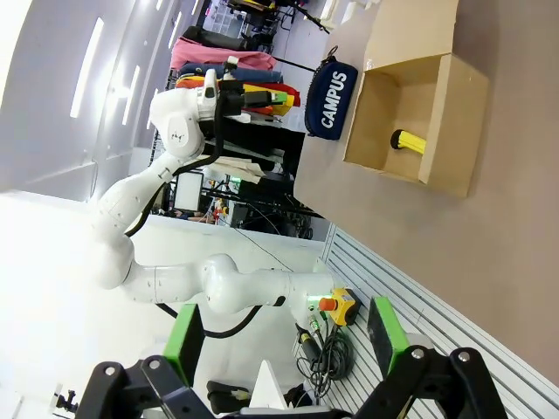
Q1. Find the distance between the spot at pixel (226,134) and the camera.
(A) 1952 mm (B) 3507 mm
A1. A

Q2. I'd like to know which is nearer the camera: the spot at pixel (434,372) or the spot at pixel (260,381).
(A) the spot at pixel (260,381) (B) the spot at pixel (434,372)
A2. B

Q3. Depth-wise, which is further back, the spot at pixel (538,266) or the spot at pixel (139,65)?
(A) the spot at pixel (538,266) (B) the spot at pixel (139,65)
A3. B

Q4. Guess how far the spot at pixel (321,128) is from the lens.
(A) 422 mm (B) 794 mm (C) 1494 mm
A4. B

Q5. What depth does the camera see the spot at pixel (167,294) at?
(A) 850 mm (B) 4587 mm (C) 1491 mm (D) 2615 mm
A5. A

